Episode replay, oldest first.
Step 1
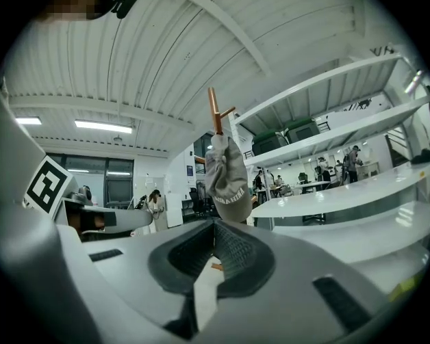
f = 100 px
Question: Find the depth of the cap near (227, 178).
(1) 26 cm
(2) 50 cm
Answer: 1

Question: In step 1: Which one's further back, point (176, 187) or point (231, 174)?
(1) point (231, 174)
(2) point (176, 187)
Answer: 2

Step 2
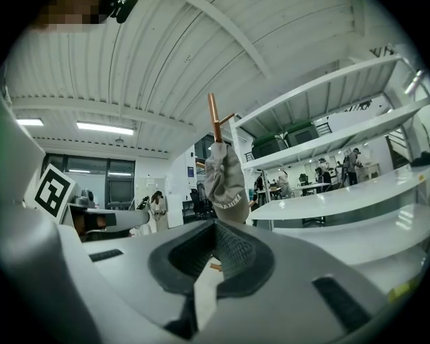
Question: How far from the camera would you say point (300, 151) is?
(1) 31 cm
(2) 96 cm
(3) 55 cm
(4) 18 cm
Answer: 3

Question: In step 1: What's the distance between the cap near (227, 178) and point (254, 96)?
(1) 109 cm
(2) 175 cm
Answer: 2

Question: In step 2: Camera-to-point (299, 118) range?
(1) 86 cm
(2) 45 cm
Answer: 1

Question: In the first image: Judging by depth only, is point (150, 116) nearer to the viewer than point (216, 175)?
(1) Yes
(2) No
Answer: 2

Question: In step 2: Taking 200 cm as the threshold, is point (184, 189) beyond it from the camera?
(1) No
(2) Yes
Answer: 2

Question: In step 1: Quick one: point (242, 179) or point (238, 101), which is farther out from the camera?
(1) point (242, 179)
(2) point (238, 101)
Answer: 2

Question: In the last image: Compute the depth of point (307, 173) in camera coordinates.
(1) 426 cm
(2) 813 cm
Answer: 1

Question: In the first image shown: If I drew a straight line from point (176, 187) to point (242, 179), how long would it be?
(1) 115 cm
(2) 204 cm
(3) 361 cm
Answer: 3

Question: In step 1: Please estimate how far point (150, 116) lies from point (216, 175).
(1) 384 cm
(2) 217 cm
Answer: 2

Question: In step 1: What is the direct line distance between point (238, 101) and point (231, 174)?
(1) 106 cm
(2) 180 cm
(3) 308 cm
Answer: 2

